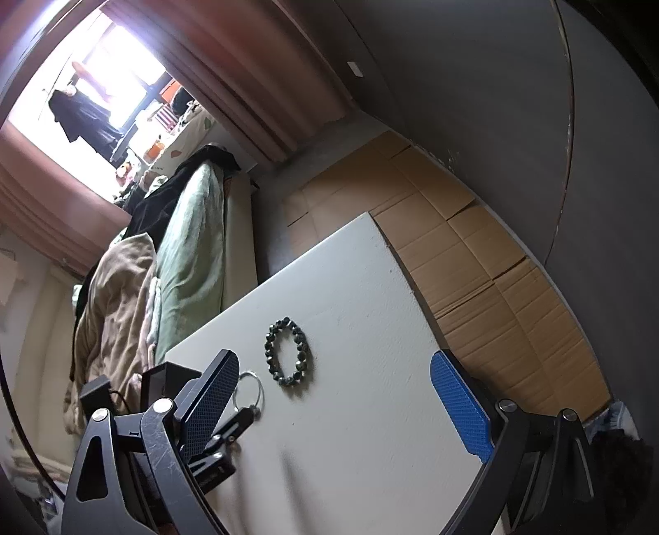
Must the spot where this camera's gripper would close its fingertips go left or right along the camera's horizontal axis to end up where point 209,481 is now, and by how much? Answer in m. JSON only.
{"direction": "left", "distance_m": 0.090}

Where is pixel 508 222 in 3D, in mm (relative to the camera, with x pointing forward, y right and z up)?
(581, 499, 173)

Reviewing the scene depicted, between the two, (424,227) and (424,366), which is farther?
(424,227)

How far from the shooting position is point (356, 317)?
0.223 m

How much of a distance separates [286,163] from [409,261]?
1.135 m

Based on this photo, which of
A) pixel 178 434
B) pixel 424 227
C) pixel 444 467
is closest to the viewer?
pixel 178 434

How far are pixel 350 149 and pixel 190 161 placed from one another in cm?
80.6

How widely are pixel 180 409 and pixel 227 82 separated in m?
1.491

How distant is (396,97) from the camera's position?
73.6cm

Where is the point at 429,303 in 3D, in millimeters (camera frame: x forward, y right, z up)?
(639, 257, -54)

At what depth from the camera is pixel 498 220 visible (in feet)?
2.015

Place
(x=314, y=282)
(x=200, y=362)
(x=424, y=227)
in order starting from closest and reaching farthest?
(x=314, y=282) → (x=200, y=362) → (x=424, y=227)

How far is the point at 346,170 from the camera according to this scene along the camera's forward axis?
109.9cm

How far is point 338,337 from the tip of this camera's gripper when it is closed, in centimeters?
9.6

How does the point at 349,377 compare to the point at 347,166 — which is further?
the point at 347,166

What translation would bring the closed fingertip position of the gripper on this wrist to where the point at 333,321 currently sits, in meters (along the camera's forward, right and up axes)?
(0.106, 0.000, 0.001)

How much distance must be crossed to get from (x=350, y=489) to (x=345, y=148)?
4.458ft

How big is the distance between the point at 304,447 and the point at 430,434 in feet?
0.368

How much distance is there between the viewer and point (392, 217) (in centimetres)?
83.3

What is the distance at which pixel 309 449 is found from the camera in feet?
0.622

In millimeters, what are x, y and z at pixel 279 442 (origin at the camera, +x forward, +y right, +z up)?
(207, -51, -154)

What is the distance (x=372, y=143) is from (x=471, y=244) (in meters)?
0.760

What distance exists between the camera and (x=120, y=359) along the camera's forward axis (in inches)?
16.69

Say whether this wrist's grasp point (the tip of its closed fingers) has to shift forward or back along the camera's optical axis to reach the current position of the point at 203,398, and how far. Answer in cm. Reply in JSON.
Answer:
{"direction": "back", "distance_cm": 5.2}

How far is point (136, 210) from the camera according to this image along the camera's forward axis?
0.960 meters

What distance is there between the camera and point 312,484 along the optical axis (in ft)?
0.560

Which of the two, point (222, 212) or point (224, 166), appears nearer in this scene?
point (222, 212)
